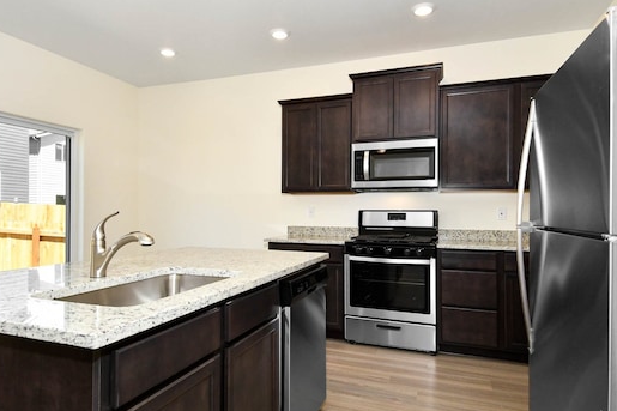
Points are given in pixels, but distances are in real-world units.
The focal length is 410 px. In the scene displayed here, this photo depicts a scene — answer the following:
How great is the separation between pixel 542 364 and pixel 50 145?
4.52 m

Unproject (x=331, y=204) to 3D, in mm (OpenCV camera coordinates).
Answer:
(236, -11, 4316)

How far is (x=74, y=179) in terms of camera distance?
14.2ft

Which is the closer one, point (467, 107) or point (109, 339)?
point (109, 339)

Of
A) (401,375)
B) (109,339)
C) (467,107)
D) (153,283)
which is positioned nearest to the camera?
(109,339)

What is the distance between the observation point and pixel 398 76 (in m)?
3.72

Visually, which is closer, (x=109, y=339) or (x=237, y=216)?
(x=109, y=339)

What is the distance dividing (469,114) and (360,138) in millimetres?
956

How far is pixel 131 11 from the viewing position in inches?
122

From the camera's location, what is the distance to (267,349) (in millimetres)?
1759

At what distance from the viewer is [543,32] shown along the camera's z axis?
12.0 ft

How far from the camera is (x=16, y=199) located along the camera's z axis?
3684 mm

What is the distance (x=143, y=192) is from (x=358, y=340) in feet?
10.8

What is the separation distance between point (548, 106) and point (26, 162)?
4301 mm

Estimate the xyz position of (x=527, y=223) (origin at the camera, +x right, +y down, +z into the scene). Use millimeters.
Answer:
(949, 79, 1806)

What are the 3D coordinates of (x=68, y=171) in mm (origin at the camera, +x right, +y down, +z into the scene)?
(-2610, -364, 4317)

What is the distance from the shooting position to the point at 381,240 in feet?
12.0

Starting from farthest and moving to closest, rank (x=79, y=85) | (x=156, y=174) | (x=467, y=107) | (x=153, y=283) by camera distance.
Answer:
(x=156, y=174), (x=79, y=85), (x=467, y=107), (x=153, y=283)

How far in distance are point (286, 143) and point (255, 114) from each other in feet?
2.35

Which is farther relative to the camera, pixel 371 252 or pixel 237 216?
pixel 237 216

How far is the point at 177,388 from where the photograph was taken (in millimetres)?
1200

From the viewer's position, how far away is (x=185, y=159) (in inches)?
196

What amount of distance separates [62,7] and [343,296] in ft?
10.8
